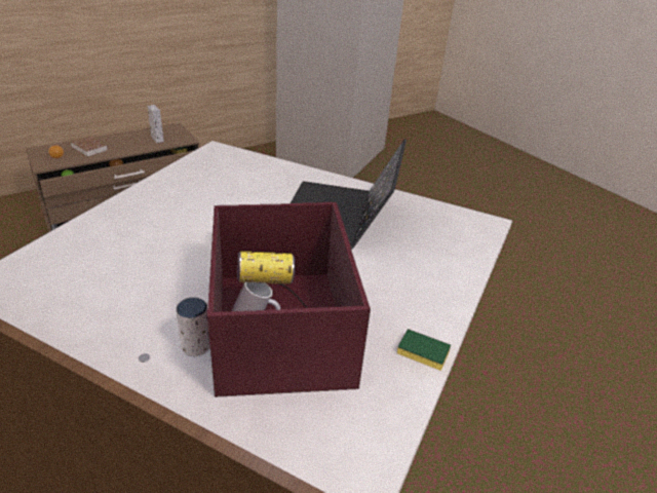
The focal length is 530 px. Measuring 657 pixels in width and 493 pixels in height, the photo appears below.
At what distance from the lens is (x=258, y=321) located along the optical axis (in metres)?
0.963

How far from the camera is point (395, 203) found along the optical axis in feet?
5.814

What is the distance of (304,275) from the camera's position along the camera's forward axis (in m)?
1.411

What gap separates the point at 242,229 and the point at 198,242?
0.268m

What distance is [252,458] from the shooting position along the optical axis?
2.261ft

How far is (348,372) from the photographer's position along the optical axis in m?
1.074

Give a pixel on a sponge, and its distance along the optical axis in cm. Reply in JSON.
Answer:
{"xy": [424, 349], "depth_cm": 118.2}

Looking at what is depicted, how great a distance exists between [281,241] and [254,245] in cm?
7.1

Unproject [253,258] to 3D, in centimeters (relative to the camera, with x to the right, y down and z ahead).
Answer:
(-16.2, 2.5, 112.7)

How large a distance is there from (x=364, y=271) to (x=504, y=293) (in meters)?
1.546

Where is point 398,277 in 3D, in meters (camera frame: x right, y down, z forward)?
(0.188, 0.084, 1.436)

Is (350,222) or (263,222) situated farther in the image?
(350,222)

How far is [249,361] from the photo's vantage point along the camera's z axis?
1.016m

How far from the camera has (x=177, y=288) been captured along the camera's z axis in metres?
1.337

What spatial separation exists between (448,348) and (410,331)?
0.092 meters

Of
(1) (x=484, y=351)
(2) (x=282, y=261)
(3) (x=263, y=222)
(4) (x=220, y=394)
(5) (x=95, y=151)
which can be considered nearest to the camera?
(4) (x=220, y=394)

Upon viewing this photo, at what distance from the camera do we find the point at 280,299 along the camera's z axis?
52.13 inches

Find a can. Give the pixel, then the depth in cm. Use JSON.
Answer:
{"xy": [265, 267], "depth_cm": 112.6}

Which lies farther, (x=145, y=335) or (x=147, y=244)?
(x=147, y=244)
